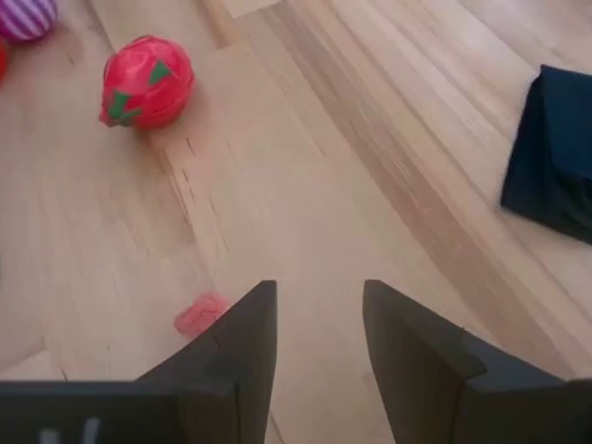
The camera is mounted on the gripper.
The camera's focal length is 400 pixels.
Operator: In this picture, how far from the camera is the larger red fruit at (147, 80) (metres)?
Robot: 0.229 metres.
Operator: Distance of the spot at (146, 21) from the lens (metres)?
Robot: 0.314 metres.
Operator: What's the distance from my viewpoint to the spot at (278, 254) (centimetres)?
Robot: 22.4 centimetres.
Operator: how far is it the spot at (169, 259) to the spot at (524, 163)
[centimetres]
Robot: 21.4 centimetres.
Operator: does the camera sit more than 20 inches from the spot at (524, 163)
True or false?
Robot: False.
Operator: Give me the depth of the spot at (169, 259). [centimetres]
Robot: 22.5 centimetres.
